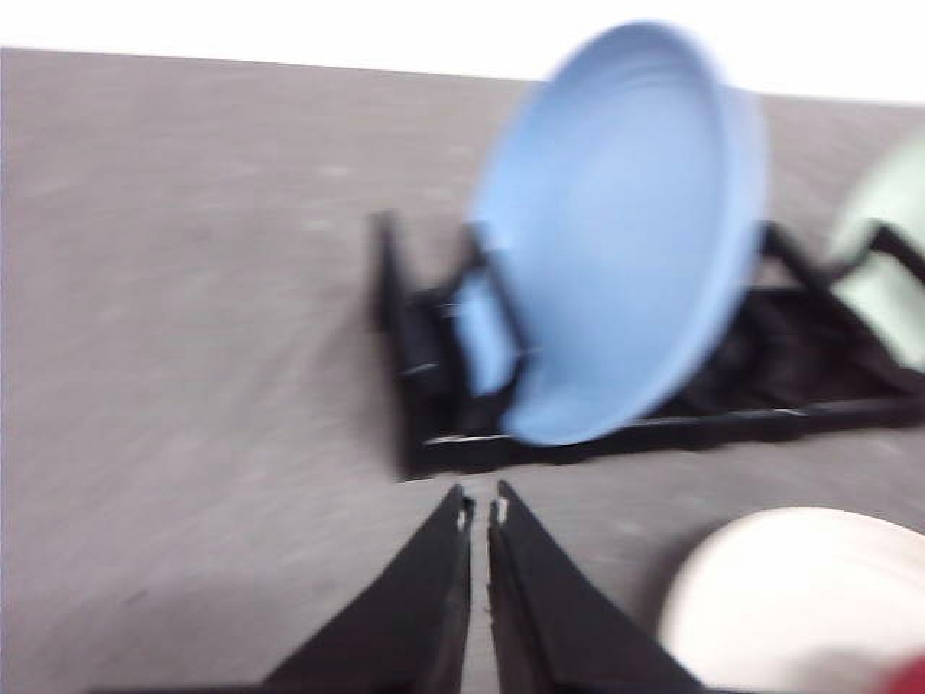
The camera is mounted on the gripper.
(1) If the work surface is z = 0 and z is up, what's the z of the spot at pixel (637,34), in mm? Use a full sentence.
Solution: The spot at pixel (637,34) is 180 millimeters above the work surface.
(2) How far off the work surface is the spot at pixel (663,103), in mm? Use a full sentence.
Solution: The spot at pixel (663,103) is 157 millimeters above the work surface.
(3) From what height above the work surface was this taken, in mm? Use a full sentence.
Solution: The lens's height over the work surface is 275 millimeters.
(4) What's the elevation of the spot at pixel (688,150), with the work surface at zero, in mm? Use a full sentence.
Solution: Measured up from the work surface, the spot at pixel (688,150) is at 151 millimeters.
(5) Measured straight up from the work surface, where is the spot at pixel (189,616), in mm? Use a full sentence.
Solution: Measured up from the work surface, the spot at pixel (189,616) is at 0 millimeters.
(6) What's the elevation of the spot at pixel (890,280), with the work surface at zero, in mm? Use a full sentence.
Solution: Measured up from the work surface, the spot at pixel (890,280) is at 45 millimeters.
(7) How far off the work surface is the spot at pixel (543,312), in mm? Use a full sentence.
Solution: Measured up from the work surface, the spot at pixel (543,312) is at 46 millimeters.
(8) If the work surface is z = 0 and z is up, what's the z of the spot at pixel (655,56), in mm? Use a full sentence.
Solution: Measured up from the work surface, the spot at pixel (655,56) is at 174 millimeters.
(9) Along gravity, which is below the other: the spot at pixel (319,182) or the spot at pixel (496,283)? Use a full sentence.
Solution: The one that's lower is the spot at pixel (319,182).
